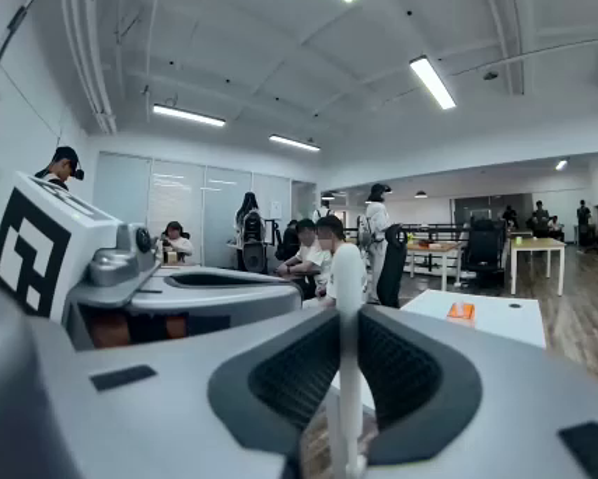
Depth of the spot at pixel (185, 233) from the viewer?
141.0 in.

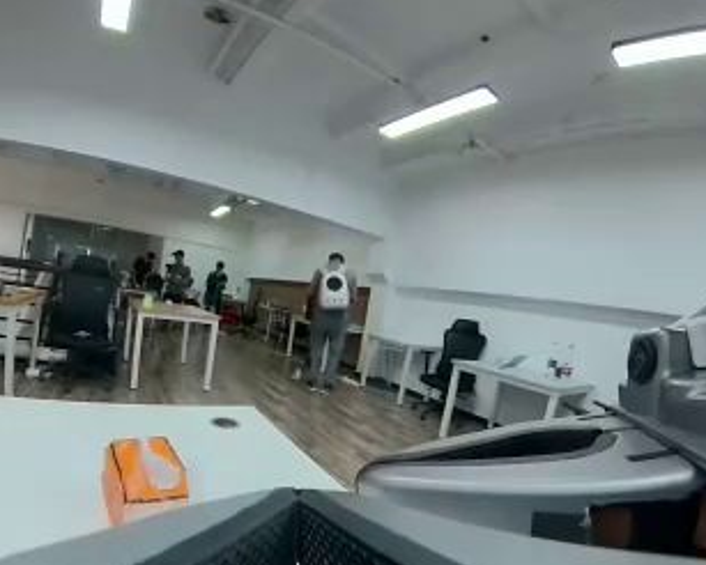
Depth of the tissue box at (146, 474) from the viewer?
11.1 in.

